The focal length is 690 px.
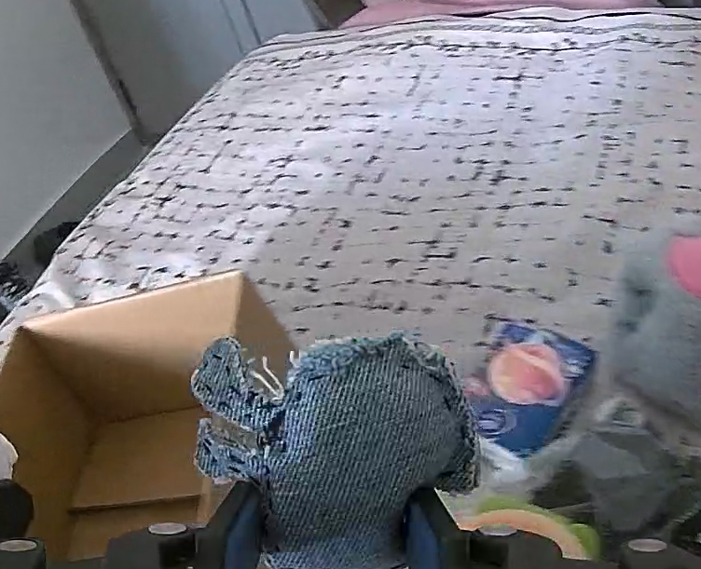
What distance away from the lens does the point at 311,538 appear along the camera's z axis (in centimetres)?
12.6

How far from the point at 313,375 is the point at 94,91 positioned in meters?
1.79

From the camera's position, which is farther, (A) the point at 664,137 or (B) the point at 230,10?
(B) the point at 230,10

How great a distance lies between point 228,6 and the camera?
57.43 inches

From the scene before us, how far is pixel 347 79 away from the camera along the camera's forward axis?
68.7 centimetres

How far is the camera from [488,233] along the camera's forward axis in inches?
17.78

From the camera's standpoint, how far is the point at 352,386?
129 millimetres

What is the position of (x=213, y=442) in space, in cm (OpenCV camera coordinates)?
(-2.8, 3.2, 13.7)

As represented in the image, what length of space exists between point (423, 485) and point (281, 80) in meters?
0.66

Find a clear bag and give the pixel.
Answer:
(633, 473)

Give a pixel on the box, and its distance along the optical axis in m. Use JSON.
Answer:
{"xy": [74, 408], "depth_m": 0.412}

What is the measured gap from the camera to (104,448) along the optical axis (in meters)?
0.41

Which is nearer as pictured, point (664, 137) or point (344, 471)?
point (344, 471)

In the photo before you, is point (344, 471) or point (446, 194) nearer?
point (344, 471)

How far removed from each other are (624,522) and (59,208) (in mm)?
1628

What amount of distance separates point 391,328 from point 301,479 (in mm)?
291

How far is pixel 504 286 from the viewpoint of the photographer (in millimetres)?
407

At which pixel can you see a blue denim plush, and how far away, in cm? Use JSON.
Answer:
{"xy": [344, 454], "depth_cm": 12.6}

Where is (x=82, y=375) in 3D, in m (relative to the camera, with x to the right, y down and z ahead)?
(-0.164, 0.054, 0.403)

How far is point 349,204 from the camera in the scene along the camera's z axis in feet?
1.77

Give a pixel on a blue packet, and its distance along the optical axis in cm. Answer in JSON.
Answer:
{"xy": [530, 385], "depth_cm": 32.5}
